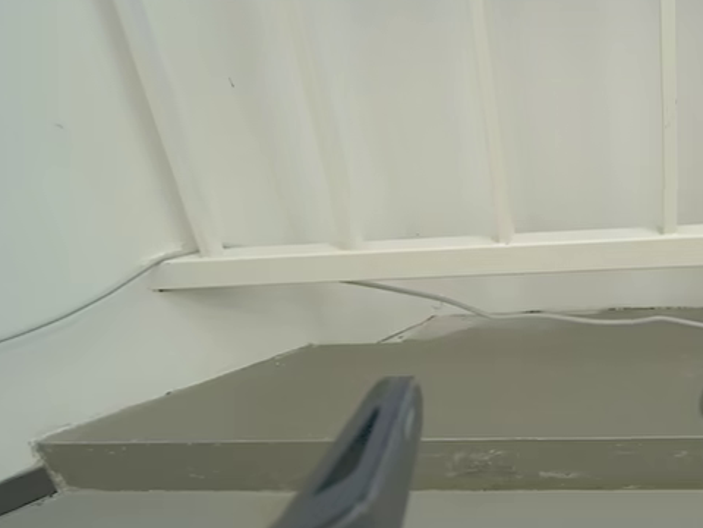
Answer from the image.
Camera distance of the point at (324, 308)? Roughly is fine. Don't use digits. One hundred eighteen centimetres.
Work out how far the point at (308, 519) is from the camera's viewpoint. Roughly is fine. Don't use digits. Nine centimetres.
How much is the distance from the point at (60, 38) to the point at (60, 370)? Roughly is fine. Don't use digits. Forty-one centimetres.
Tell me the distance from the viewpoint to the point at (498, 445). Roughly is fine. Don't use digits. Eighty-two centimetres.
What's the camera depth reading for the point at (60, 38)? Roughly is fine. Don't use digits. Ninety-four centimetres.
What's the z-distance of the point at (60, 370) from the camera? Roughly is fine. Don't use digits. One hundred four centimetres.
